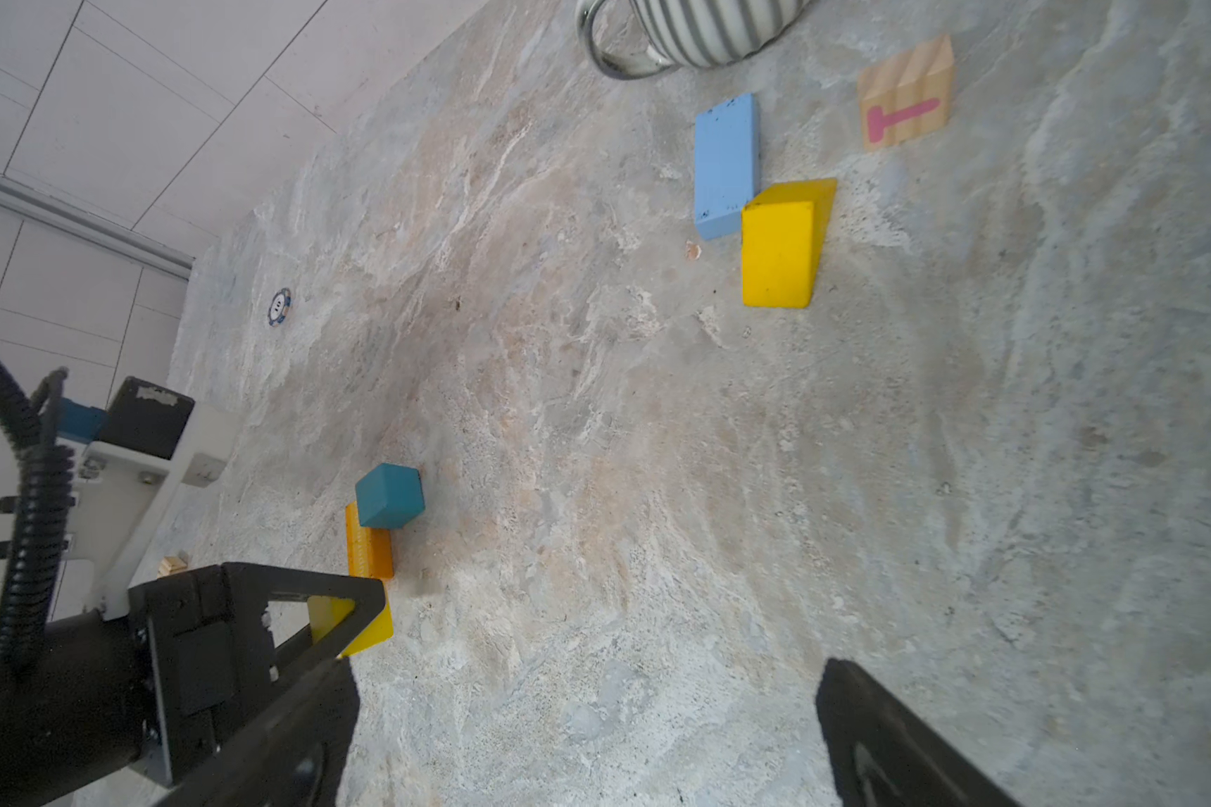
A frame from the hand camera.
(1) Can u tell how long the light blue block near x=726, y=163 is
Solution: Roughly 6.4 centimetres.
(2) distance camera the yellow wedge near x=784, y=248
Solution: 20.1 centimetres from the camera.
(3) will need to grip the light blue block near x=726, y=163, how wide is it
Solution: Around 3.1 centimetres across.
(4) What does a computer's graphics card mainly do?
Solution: It processes and renders the images that are shown on the screen.
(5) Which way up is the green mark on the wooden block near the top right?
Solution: The mark on that wooden block is pink, not green, and it looks like a letter T lying on its side.
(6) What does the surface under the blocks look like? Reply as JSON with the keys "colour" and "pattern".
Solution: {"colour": "grey with pinkish-brown patches", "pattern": "mottled, stone-like"}
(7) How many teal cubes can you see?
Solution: Just one.
